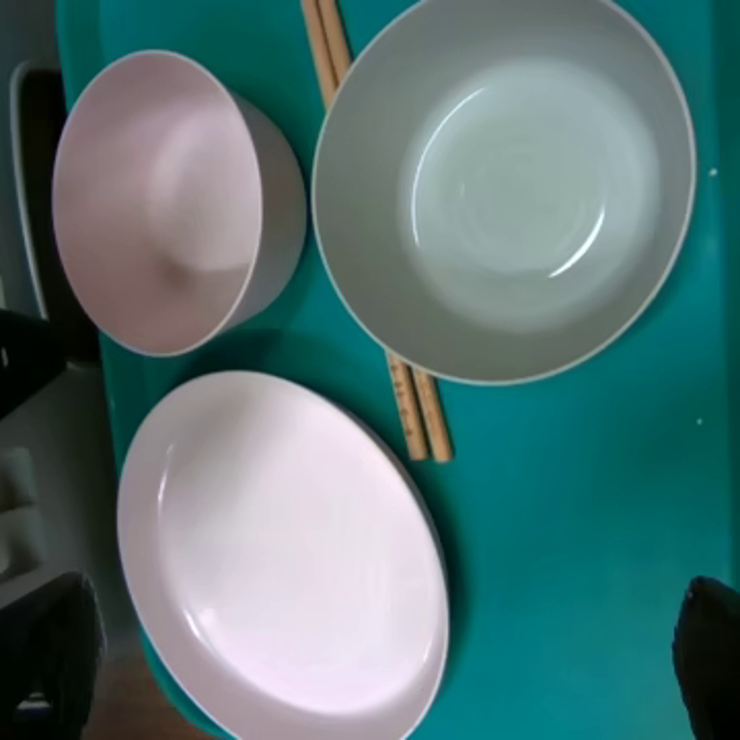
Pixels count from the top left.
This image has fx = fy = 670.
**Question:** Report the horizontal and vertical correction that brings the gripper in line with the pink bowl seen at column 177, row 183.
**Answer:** 3.9 inches left / 0.8 inches up.

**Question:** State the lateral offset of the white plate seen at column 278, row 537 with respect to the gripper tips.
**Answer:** 2.1 inches left.

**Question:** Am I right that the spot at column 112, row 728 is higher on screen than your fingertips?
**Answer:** No.

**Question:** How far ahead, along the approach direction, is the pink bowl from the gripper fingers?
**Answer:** About 9.8 inches.

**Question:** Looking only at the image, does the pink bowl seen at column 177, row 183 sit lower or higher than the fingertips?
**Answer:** Higher.

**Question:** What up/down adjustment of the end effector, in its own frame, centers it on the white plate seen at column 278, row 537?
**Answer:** 5.4 inches down.

